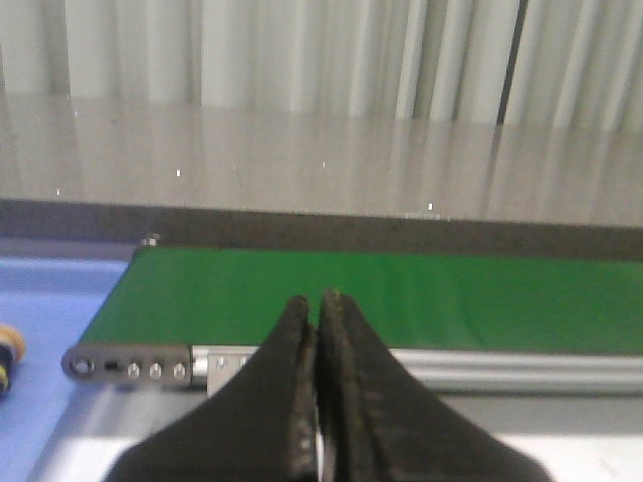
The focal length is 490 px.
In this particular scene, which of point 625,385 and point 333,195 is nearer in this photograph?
point 625,385

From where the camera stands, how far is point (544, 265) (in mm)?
482

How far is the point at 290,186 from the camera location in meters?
0.592

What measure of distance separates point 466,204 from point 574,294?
17.3cm

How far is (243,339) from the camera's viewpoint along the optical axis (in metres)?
0.340

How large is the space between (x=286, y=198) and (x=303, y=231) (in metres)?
0.050

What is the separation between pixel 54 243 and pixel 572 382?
0.489 meters

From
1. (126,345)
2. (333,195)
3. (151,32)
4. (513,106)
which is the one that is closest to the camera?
(126,345)

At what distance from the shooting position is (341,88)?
3.640ft

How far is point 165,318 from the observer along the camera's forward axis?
1.174 ft

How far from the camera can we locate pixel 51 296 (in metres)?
0.505

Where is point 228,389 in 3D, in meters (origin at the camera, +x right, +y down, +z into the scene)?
(-0.015, 0.027, 0.077)

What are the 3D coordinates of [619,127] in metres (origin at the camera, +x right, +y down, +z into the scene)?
(0.700, -0.216, 1.172)

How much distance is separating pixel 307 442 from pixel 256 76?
1.082 metres

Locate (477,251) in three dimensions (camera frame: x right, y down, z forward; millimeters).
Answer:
(169, 36, 538)

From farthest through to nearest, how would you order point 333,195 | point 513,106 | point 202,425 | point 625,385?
point 513,106 > point 333,195 > point 625,385 > point 202,425

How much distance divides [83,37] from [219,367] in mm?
936

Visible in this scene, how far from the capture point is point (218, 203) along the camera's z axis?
0.517m

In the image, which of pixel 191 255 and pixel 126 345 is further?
pixel 191 255

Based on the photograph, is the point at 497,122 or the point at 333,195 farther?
the point at 497,122

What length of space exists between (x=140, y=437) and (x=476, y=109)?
100.5cm

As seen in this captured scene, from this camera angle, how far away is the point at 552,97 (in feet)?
3.690

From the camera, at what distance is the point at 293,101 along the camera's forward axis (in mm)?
1107
